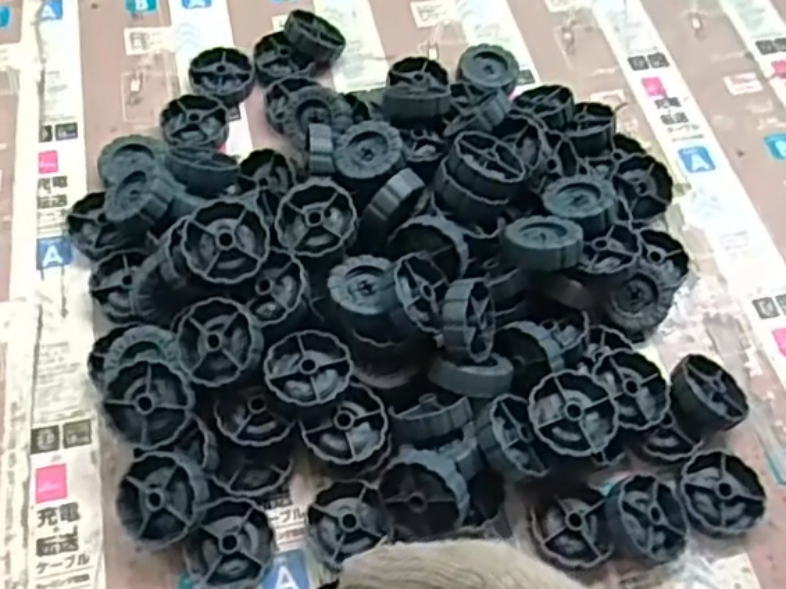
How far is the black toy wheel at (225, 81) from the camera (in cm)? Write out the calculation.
Edge pixels: (188, 78), (255, 78)
True span: about 4.1 cm
Span in pixels = 255 - 188 = 67 px
Focal length: about 770 px
Depth = focal length * true span / span in pixels = 770 * 4.1 / 67 = 47.1 cm
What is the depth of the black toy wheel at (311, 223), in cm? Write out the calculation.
Edge pixels: (274, 217), (357, 217)
True span: about 4.1 cm
Span in pixels = 357 - 274 = 83 px
Depth = focal length * true span / span in pixels = 770 * 4.1 / 83 = 38.0 cm
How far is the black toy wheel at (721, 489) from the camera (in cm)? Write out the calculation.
Edge pixels: (676, 490), (765, 490)
True span: about 4.2 cm
Span in pixels = 765 - 676 = 89 px
Depth = focal length * true span / span in pixels = 770 * 4.2 / 89 = 36.3 cm
